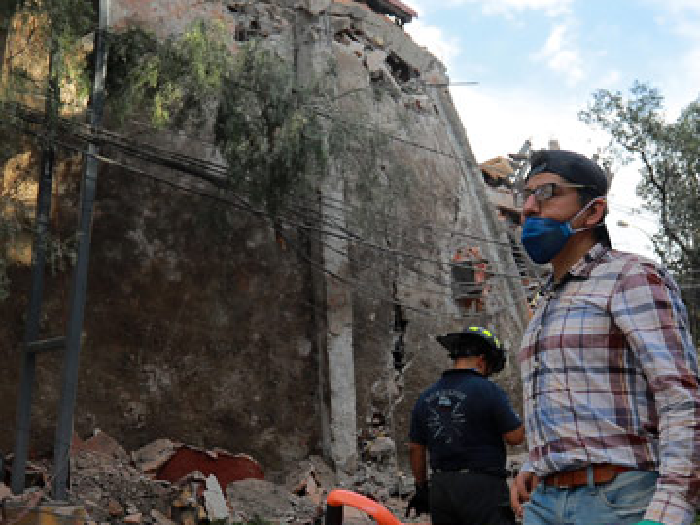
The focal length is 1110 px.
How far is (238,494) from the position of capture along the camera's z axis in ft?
40.5

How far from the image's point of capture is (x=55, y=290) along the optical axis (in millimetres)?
12638

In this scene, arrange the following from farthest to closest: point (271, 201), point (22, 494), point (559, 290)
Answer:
point (271, 201) > point (22, 494) > point (559, 290)

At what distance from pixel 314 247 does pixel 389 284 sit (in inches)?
61.0

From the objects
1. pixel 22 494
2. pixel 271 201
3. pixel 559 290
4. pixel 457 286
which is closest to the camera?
pixel 559 290

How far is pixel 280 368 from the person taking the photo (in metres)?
14.0

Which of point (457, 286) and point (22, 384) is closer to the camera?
point (22, 384)

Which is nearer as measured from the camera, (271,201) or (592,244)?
(592,244)

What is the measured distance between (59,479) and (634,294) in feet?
27.2

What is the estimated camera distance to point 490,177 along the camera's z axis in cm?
2047

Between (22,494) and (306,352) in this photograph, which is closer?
(22,494)

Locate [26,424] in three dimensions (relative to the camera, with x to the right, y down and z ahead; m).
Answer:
(-3.24, 1.62, 10.80)

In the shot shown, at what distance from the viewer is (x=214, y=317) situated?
535 inches

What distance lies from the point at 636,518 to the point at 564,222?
80 cm

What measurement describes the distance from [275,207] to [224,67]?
5.54 feet

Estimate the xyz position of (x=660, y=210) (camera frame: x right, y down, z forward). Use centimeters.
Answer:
(581, -91, 2303)

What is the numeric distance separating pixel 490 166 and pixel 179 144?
8.28 meters

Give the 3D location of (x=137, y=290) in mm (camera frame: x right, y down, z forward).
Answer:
(-2525, 323, 13112)

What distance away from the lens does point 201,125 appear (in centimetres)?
1271

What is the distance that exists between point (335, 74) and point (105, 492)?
592 centimetres

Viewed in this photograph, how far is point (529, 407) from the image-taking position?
309 centimetres

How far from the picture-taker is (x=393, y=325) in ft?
50.3

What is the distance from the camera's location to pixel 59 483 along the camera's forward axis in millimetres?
10270
